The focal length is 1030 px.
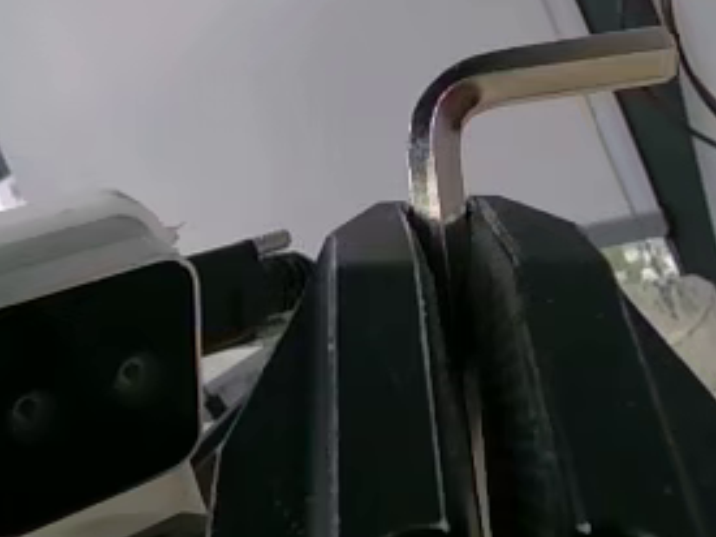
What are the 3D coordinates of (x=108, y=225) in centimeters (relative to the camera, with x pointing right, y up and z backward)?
(-3.9, 0.7, -16.2)

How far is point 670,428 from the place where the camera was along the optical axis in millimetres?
67

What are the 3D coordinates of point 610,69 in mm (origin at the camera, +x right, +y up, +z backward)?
(26, 21, -106)

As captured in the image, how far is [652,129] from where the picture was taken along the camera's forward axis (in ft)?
3.334

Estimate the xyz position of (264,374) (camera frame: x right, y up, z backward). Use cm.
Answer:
(-0.7, -0.8, -7.6)

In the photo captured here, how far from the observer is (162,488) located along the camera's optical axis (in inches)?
7.05

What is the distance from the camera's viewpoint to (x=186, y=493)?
0.184 m

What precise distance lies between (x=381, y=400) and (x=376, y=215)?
26 mm

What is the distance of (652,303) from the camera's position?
70.5 centimetres

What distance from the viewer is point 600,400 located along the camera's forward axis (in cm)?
6.8

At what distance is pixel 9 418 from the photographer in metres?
0.153

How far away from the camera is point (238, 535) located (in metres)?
0.063

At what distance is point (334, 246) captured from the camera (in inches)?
3.30
